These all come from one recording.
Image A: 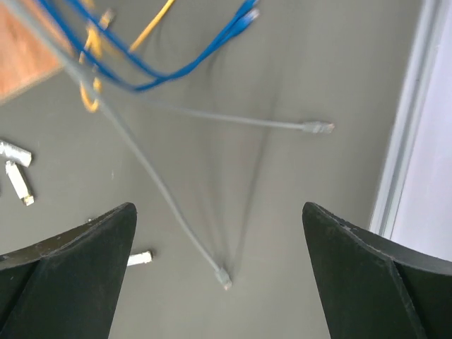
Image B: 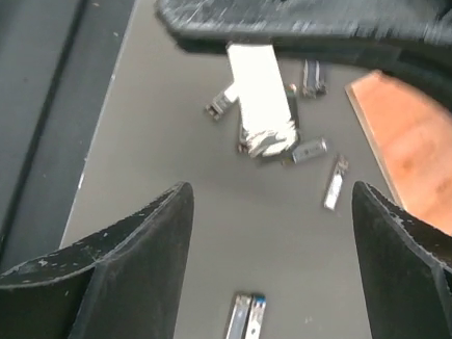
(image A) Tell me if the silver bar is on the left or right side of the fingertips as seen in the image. left
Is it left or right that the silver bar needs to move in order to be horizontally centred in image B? left
